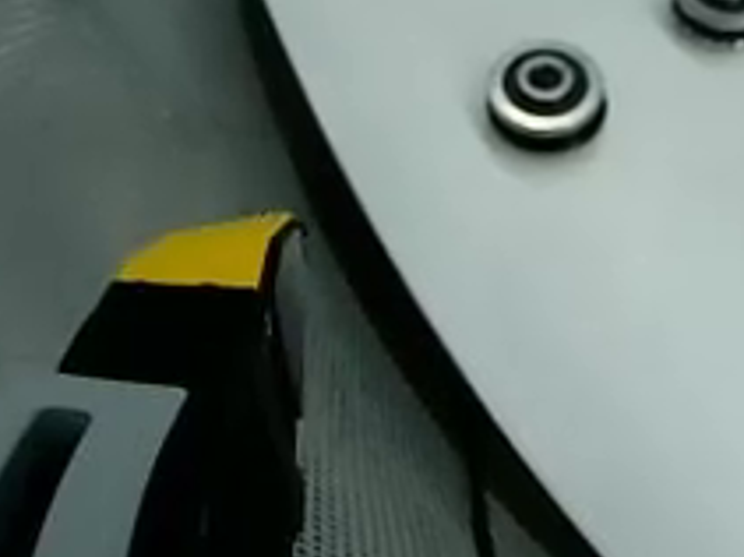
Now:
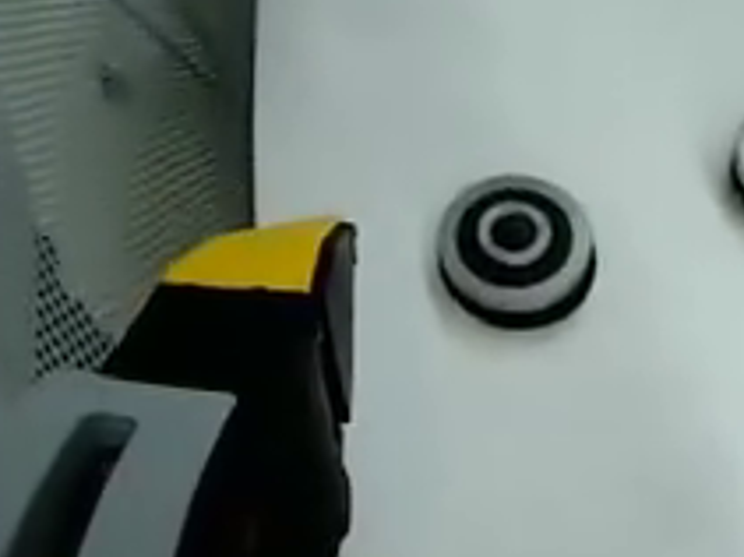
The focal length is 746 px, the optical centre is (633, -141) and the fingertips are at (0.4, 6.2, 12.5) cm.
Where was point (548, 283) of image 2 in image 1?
[576, 111]
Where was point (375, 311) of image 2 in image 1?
[447, 168]
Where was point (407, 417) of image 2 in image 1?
[485, 250]
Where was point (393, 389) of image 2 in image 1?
[469, 228]
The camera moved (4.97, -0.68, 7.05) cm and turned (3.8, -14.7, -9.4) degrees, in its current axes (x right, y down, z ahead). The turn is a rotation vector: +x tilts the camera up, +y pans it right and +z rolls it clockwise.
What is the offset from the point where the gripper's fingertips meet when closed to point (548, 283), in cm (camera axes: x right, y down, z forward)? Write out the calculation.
Same point in image 1: (576, 111)
Lens distortion: noticeable, but triangulation still works here
Without the rotation = (576, 111) rotated by (-3.8, 14.7, 9.4) degrees = (723, 172)
Disparity in x = 723 - 548 = 175 px
Pixels from centre = 723 - 633 = 90 px
Depth = (focal length * move right - pixels from centre * move ahead) / disparity = (746 * 4.97 - 90 * 7.05) / 175 = (3707.62 - 634.5) / 175 = 3073.12 / 175 = 17.6 cm
Right of the camera ~ -2.3 cm
Down from the camera ~ 11.4 cm
Offset = (right, down, depth) - fingertips = (-2.3, 11.4, 17.6) - (0.4, 6.2, 12.5) = (-2.7, 5.2, 5.1) cm
If I closed now, would that point be between the fingertips? no
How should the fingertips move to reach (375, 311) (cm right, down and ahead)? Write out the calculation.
Same point in image 1: (447, 168)
Lens distortion: too large to triangulate
Estimated depth ~ 16.7 cm
Right of the camera ~ -7.0 cm
Down from the camera ~ 12.3 cm
Offset = (right, down, depth) - fingertips = (-7.0, 12.3, 16.7) - (0.4, 6.2, 12.5) = (-7.4, 6.1, 4.2) cm
If I closed now, would that point be between the fingertips? no
